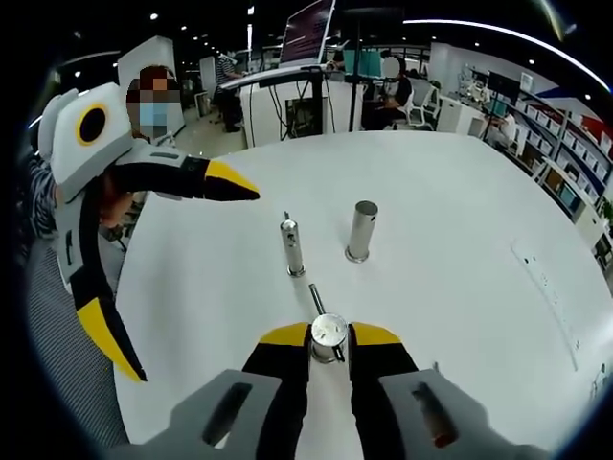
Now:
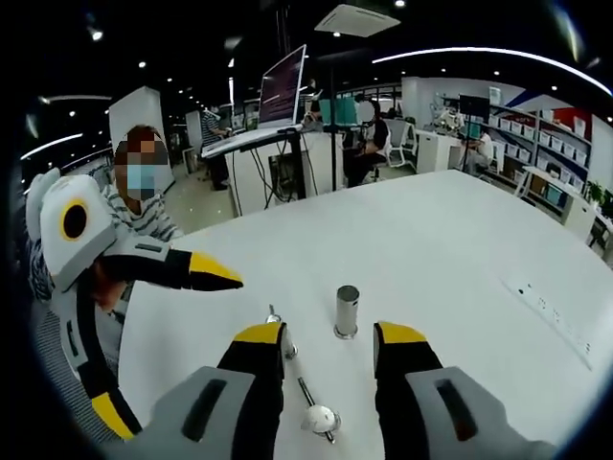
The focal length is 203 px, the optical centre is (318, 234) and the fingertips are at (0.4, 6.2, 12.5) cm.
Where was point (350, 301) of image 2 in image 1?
[369, 215]
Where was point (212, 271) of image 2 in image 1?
[228, 178]
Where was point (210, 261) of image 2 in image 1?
[227, 168]
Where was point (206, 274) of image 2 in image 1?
[222, 180]
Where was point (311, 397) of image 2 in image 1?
[322, 304]
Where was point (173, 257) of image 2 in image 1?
[190, 163]
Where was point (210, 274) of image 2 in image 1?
[226, 181]
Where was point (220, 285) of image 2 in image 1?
[235, 194]
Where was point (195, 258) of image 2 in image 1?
[213, 165]
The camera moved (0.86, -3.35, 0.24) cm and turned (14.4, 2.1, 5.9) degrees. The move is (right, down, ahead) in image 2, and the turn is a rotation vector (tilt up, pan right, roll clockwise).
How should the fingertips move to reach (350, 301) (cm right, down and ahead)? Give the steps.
In image 1: (369, 215)
Lens distortion: too large to triangulate
Depth by eye ≈ 16.0 cm
Right of the camera ≈ 2.6 cm
Down from the camera ≈ 5.6 cm
Offset = (right, down, depth) − fingertips = (2.6, 5.6, 16.0) − (0.4, 6.2, 12.5) = (2.2, -0.6, 3.5) cm
Between the fingers? no
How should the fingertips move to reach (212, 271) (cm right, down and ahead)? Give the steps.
In image 1: (228, 178)
Lens distortion: too large to triangulate
Depth by eye ≈ 14.1 cm
Right of the camera ≈ -8.3 cm
Down from the camera ≈ 2.9 cm
Offset = (right, down, depth) − fingertips = (-8.3, 2.9, 14.1) − (0.4, 6.2, 12.5) = (-8.7, -3.3, 1.6) cm
Between the fingers? no
